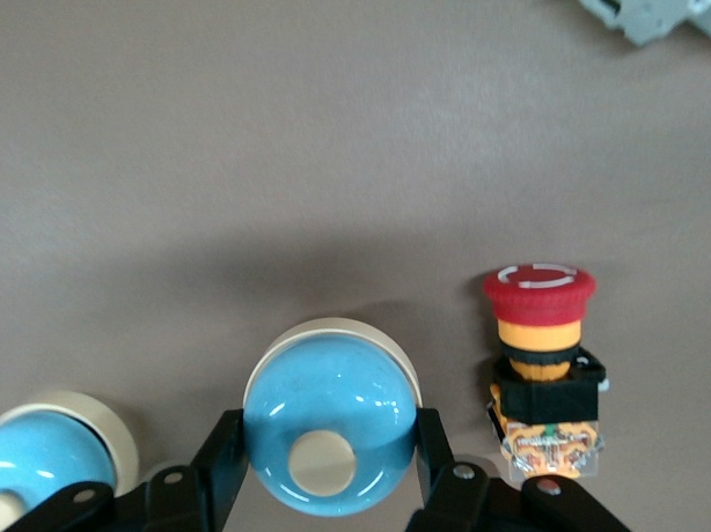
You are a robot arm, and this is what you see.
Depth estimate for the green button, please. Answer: The camera can't see the green button from here.
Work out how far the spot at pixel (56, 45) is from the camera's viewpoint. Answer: About 18 centimetres.
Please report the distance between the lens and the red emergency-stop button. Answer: Somewhere near 16 centimetres.
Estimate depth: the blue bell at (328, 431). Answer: The depth is 13 centimetres.
